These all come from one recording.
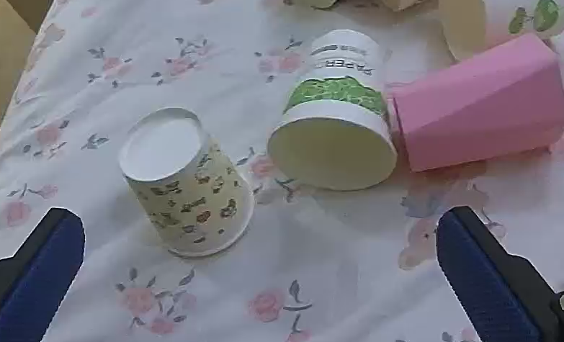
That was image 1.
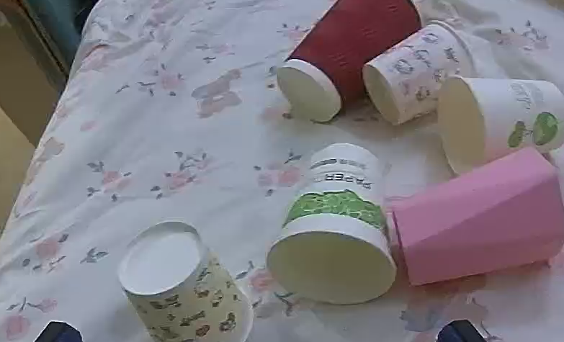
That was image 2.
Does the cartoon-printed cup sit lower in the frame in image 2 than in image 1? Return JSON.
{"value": "yes"}
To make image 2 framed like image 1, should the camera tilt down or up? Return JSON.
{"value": "down"}
